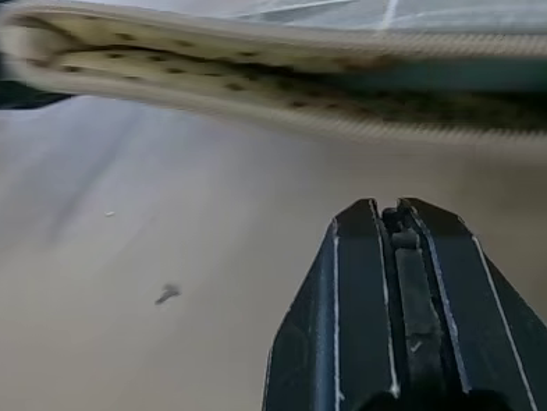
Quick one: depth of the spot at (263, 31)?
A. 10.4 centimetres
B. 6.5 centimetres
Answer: A
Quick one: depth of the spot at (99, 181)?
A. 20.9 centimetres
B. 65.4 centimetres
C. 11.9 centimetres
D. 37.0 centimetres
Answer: A
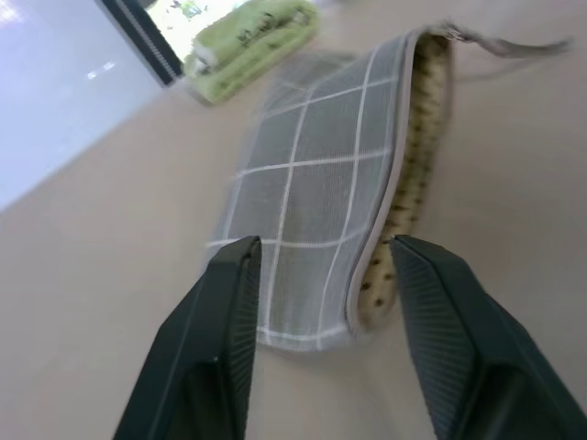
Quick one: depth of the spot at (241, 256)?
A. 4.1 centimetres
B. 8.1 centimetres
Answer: B
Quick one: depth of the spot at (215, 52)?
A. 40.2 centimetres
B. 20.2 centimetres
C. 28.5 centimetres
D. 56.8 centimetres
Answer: A
